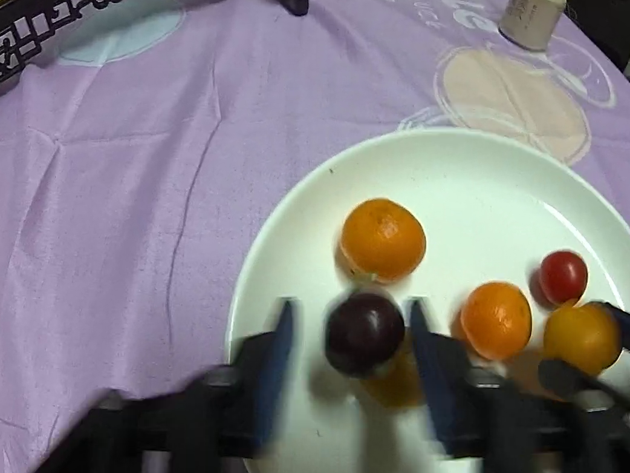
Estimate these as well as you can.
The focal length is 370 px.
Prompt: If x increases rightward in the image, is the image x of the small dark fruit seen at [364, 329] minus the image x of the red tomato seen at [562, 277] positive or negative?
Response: negative

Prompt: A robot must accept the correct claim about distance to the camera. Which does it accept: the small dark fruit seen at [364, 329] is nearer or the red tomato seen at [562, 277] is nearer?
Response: the small dark fruit is nearer

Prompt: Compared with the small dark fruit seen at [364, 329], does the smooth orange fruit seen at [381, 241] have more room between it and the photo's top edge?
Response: no

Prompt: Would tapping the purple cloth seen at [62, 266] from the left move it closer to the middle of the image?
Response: yes

